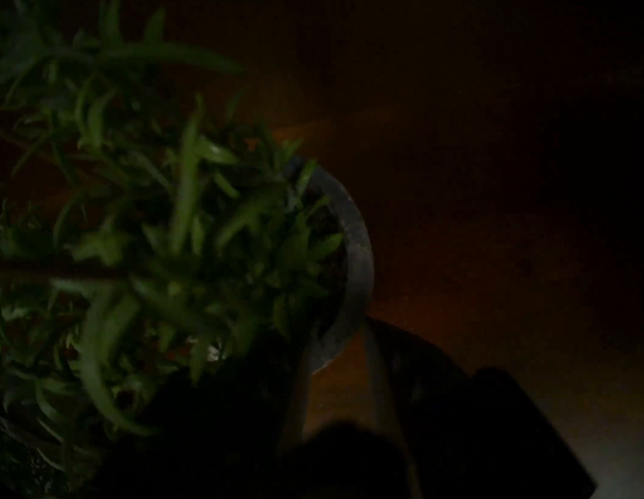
Guess how far the surface at column 291, row 77 is from the lens. (Unit: inches) -> Around 7.8 inches.
Distance between the surface at column 291, row 77 and the surface at column 427, row 144 please
(Unit: inches) -> Around 4.2 inches.
What's the depth to the surface at column 565, row 295? (Unit: inches) -> Around 5.5 inches.
Need to know if the surface at column 288, row 120 is further from the camera than the surface at column 427, row 144. (Y/N) -> Y.
Compute the depth of the surface at column 348, row 184 in camera coordinates. (Unit: inches) -> Around 8.1 inches.
